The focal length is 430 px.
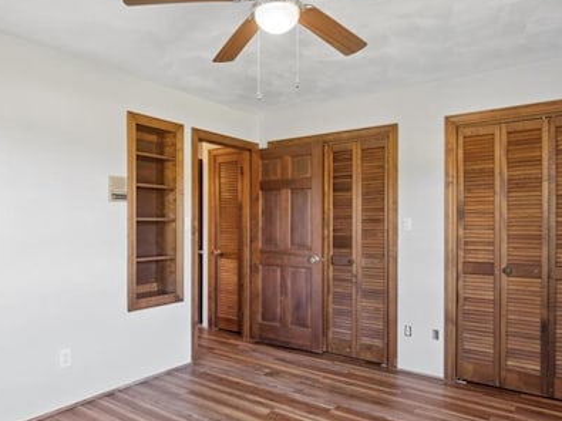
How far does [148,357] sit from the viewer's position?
3569mm

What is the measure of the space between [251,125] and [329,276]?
1.83m

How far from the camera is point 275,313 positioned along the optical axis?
180 inches

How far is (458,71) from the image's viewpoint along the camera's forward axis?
3.49 m

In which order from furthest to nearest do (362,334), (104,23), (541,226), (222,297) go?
(222,297) > (362,334) > (541,226) > (104,23)

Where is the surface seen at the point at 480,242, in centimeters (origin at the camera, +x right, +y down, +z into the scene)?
(158, 26, 351)

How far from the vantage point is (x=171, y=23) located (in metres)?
2.60

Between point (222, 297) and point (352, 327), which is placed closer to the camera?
point (352, 327)

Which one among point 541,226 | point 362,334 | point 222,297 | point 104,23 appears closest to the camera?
point 104,23

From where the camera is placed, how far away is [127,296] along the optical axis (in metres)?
3.41

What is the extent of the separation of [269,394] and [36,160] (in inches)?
92.9

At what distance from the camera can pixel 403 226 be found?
12.7ft

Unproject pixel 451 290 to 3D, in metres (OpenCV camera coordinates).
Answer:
(1.39, 0.66, 3.58)

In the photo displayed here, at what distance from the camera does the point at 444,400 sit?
3190mm

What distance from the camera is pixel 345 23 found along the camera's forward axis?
104 inches

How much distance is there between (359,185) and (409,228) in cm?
62

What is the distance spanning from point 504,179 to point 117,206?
301 centimetres

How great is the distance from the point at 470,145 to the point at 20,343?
142 inches

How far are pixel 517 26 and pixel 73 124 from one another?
2980mm

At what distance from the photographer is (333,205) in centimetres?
426

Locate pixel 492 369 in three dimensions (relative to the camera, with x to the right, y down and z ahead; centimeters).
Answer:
(166, 125, 342)

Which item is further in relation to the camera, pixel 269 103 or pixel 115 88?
pixel 269 103
